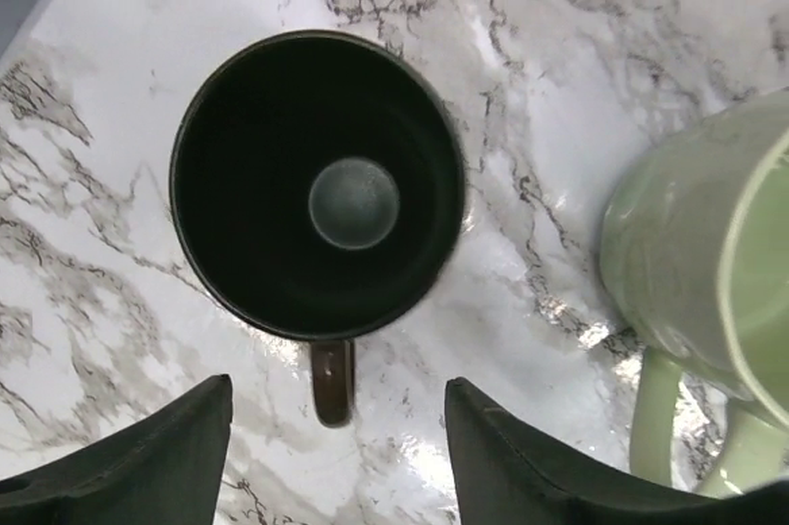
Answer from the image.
Does the pale green mug seen at (695, 250) have to be shifted right or left in the frame to come in line with the gripper?
[a] right [b] left
Answer: b
Taking the black mug seen at (319, 169) as the reference point, is the pale green mug seen at (695, 250) to the right or to the left in the picture?
[a] right [b] left
Answer: a
Compared with the black mug seen at (319, 169), is the pale green mug seen at (695, 250) down or up in the picture?
[a] up [b] down
Answer: b
To reach the black mug seen at (319, 169), which is stationary, would the pale green mug seen at (695, 250) move closer to the camera or farther from the camera?
[a] farther [b] closer
Answer: a
